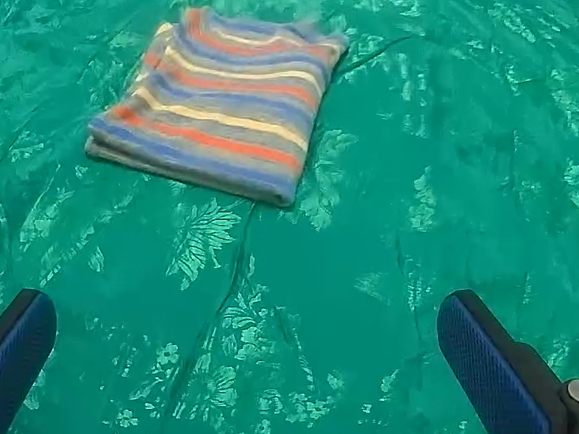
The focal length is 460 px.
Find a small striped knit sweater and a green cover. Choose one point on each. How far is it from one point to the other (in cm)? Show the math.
Small striped knit sweater: pixel (219, 107), depth ≈ 41.1 cm
Green cover: pixel (247, 418), depth ≈ 24.5 cm
Gap across the image ≈ 20.7 cm
Depth gap = 41.1 - 24.5 = 16.6 cm
Distance = √(gap across the image² + depth gap²) = √(20.7² + 16.6²) = 26.5 cm
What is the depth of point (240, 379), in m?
0.262
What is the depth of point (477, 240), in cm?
33.8
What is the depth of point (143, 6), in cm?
56.1
